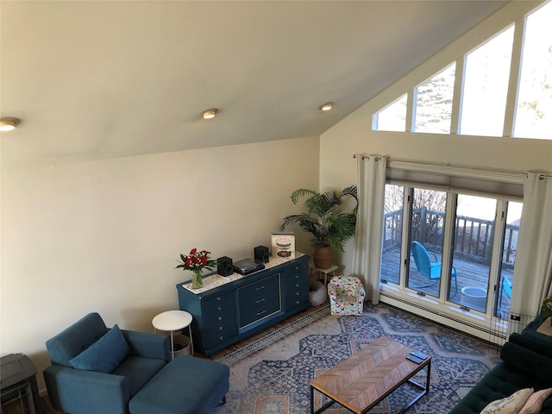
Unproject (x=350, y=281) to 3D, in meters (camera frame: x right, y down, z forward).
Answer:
(0.99, 0.99, 5.86)

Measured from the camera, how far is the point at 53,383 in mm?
3746

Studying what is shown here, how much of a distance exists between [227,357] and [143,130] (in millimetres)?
2643

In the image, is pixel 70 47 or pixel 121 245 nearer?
pixel 70 47

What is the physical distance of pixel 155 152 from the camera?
4.66m

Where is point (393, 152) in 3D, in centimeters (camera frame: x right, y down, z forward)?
(149, -69, 557)

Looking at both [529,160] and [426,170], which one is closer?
[529,160]

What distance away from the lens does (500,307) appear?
5.09 metres

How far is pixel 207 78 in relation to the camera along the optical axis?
337 centimetres

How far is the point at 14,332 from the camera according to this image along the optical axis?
397cm

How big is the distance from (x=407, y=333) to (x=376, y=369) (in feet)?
5.04

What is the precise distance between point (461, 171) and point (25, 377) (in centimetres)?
468

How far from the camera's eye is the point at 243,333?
206 inches

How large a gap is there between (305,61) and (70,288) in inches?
122

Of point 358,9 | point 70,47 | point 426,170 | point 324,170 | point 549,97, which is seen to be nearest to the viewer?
point 70,47

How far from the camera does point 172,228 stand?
16.4 feet

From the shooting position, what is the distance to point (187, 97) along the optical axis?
3.58m

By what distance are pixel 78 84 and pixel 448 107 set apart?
3.95 metres

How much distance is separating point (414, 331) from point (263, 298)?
189cm

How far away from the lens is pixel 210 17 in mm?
2592

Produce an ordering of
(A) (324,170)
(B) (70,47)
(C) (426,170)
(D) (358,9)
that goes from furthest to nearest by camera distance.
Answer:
(A) (324,170)
(C) (426,170)
(D) (358,9)
(B) (70,47)

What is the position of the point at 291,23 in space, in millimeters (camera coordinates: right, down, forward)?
(103, -1253, 3012)
